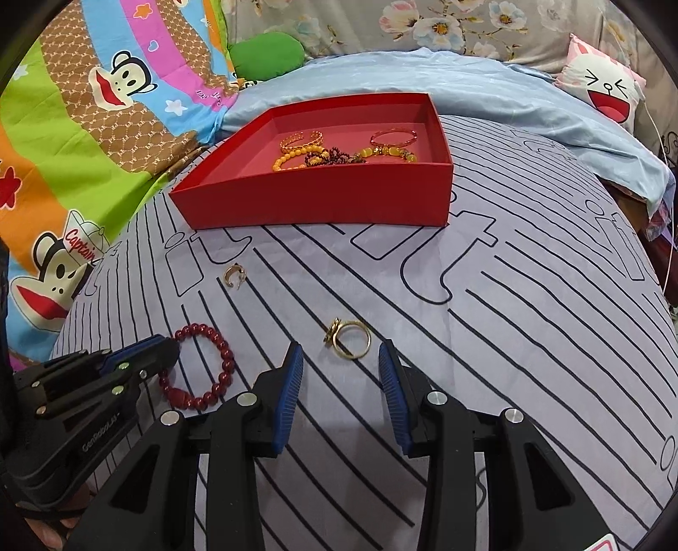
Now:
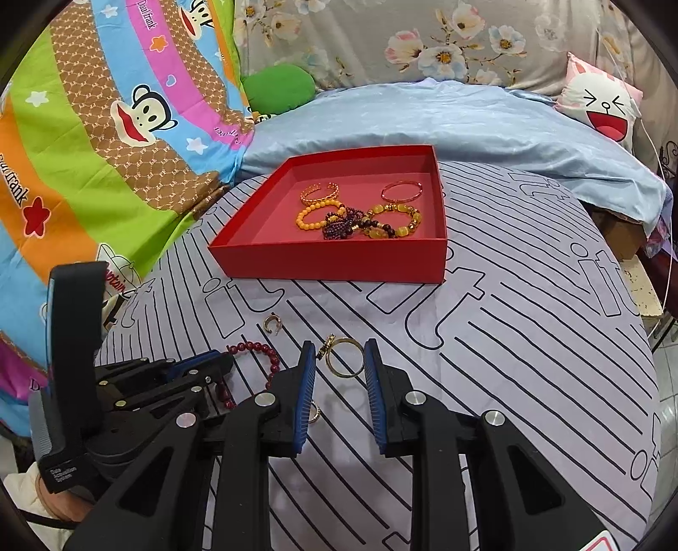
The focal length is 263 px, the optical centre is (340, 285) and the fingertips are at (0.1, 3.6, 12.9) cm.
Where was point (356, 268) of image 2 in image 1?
[339, 204]
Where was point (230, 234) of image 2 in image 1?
[196, 181]
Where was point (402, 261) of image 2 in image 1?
[398, 194]
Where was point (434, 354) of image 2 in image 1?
[440, 310]
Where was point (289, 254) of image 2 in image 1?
[257, 190]
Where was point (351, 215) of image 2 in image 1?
[335, 156]
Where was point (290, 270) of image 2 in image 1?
[259, 211]
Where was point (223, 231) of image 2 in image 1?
[187, 177]
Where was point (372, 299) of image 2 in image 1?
[357, 243]
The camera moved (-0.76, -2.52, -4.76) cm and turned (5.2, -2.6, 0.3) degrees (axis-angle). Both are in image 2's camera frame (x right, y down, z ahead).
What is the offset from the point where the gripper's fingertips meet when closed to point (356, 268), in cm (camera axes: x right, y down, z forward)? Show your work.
Match in image 1: (339, 204)
Lens distortion: small
Corrected for the turn = (339, 204) rotated by (-5.2, 2.6, -0.3) degrees = (350, 229)
Shift in y = 229 - 268 = -39 px
Pixels from centre = 229 - 285 = -56 px
Depth = (focal length * move down - pixels from centre * move ahead) / shift = (263 * (-2.52) - (-56) * (-4.76)) / (-39) = (-662.76 - 266.56) / (-39) = -929.32 / (-39) = 23.8 cm
Right of the camera = (x - centre x) * depth / focal length = (356 - 340) * 23.8 / 263 = 1.4 cm
Down from the camera = (y - centre y) * depth / focal length = (268 - 285) * 23.8 / 263 = -1.5 cm
From the fingertips = (right, down, depth) - fingertips = (1.4, -1.5, 23.8) - (0.1, 3.6, 12.9) = (1.3, -5.1, 10.9) cm
Between the fingers? no
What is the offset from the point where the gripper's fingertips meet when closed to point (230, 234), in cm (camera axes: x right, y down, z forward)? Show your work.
Match in image 1: (196, 181)
Lens distortion: too large to triangulate
Depth by eye ~ 29.4 cm
Right of the camera ~ -13.3 cm
Down from the camera ~ -6.1 cm
From the fingertips = (right, down, depth) - fingertips = (-13.3, -6.1, 29.4) - (0.1, 3.6, 12.9) = (-13.4, -9.7, 16.5) cm
Between the fingers? no
